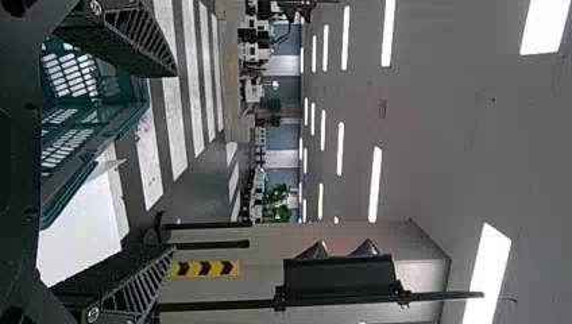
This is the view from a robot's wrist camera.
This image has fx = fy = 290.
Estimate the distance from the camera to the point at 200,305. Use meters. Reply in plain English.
Close to 1.75 meters.

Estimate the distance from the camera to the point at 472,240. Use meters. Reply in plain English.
Close to 2.32 meters.

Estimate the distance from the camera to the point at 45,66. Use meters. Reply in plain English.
Close to 0.45 meters.

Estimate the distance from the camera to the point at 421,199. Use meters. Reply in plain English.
Close to 3.12 meters.

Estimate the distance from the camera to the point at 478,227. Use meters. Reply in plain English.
Close to 2.26 meters.

